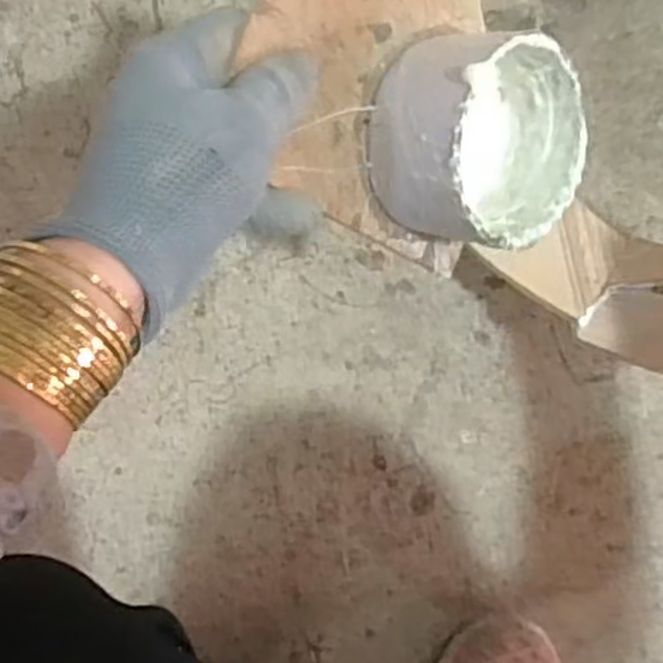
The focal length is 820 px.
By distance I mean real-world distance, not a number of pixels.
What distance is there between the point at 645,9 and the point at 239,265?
0.333m

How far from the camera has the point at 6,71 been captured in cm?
51.4

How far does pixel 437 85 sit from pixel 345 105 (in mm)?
36

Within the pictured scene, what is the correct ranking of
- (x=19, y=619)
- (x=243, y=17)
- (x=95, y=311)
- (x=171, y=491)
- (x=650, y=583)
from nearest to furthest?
(x=95, y=311) → (x=243, y=17) → (x=19, y=619) → (x=171, y=491) → (x=650, y=583)

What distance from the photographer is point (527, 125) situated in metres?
0.377

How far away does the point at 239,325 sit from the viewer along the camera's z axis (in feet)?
1.760

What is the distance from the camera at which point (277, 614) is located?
540 millimetres

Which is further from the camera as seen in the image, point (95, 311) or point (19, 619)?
point (19, 619)

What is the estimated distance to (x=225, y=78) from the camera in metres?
0.287

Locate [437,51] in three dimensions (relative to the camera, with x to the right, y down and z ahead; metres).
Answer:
(0.041, -0.113, 0.335)

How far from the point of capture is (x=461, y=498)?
56.0cm

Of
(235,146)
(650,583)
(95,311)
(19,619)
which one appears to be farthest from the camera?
(650,583)

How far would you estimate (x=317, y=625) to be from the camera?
545 mm

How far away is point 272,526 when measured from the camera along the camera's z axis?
1.771 ft

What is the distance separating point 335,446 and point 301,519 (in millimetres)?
52

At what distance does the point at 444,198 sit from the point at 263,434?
10.27 inches

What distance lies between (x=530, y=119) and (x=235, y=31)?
0.491ft

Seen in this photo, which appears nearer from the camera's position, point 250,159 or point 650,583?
point 250,159

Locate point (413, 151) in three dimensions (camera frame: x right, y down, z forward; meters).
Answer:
(0.031, -0.071, 0.326)

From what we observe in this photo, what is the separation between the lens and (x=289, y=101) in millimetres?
284

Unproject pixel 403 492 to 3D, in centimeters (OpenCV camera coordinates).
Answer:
(4.4, 10.4, 55.3)

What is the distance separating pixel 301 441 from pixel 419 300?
122 mm

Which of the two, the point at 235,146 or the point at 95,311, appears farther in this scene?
the point at 235,146
